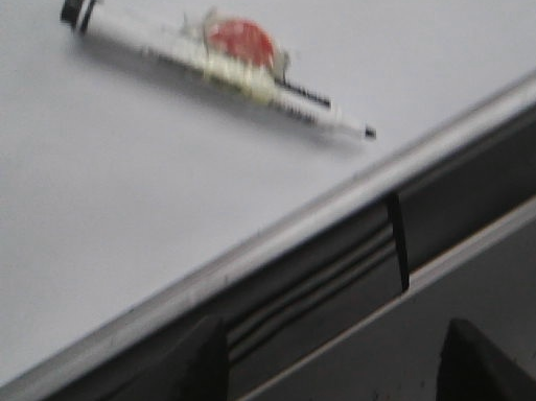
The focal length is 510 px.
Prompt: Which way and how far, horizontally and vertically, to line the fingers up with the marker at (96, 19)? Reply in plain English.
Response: For a straight-on approach to the marker at (96, 19), shift the end effector 8.9 centimetres to the left and 7.0 centimetres up.

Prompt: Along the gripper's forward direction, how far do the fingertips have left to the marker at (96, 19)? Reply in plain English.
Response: Along the gripper's pointing direction, the marker at (96, 19) lies ahead of the fingertips by 11.4 centimetres.

